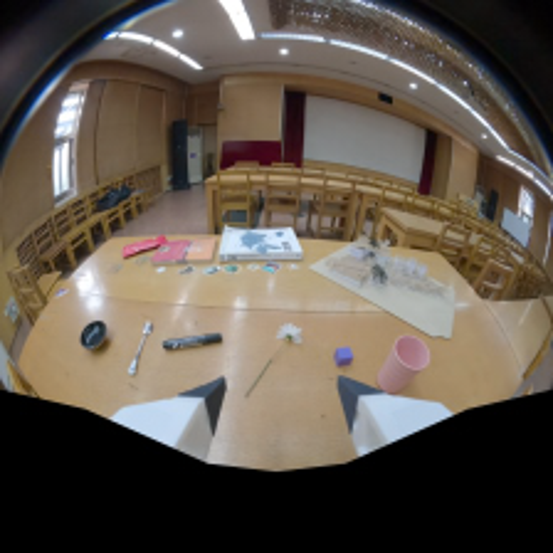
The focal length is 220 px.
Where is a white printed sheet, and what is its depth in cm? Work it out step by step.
Pixel: (262, 243)
Edges: (220, 243), (299, 243)
Size in the image = 299 − 220 = 79 px
Physical size ≈ 28.9 cm
Distance from the camera = focal length × physical size / size in the image = 220 × 28.9 / 79 = 80.5 cm
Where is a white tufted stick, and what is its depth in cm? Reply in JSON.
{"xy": [287, 336], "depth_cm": 46.2}
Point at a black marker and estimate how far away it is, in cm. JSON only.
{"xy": [193, 341], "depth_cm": 41.9}
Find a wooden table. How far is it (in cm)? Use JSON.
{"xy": [248, 297], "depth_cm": 57.0}
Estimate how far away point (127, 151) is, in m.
3.035
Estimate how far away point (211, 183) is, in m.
2.149
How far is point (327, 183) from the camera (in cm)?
214.4
